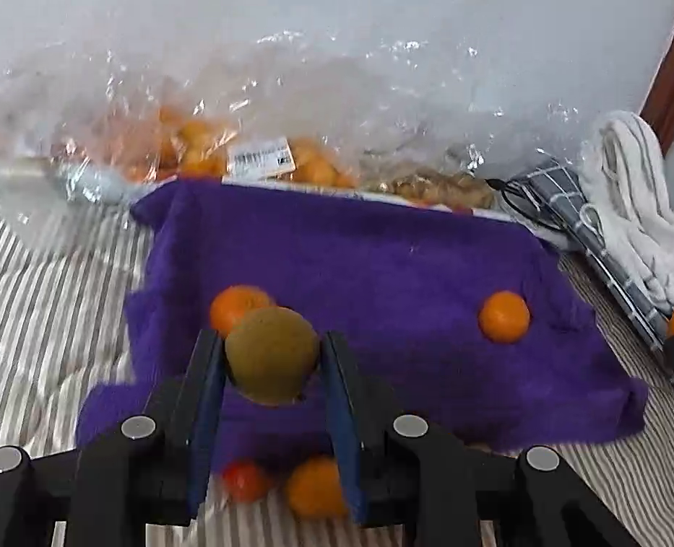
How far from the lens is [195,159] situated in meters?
0.368

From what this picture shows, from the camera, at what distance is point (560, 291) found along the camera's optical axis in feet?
1.175

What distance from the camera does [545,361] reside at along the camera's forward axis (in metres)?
0.325

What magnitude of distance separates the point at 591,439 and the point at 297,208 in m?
0.295

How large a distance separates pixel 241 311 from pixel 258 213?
0.367ft

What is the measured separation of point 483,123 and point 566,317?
0.693ft

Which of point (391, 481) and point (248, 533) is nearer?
point (391, 481)

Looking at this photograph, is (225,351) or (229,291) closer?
(225,351)

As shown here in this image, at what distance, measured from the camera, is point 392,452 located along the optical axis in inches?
3.08

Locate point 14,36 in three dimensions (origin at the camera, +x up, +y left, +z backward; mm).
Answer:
(236, 321, -313)

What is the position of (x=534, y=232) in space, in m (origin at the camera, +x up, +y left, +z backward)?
(0.039, -0.213, -0.445)

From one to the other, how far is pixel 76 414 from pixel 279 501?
0.382ft

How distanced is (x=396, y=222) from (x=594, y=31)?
431mm

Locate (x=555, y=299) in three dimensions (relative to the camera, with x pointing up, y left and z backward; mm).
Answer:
(-26, -193, -357)

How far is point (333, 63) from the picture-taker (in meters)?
0.402

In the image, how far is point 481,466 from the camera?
0.077 meters

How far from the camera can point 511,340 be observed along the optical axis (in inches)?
12.62

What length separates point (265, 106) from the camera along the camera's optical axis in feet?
1.262

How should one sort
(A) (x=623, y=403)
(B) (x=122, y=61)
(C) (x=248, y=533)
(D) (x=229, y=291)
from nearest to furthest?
1. (C) (x=248, y=533)
2. (D) (x=229, y=291)
3. (A) (x=623, y=403)
4. (B) (x=122, y=61)

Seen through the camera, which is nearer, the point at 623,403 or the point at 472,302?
the point at 623,403

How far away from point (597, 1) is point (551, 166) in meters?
0.248

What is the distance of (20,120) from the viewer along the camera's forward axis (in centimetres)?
28.2

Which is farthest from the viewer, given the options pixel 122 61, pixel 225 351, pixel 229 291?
pixel 122 61
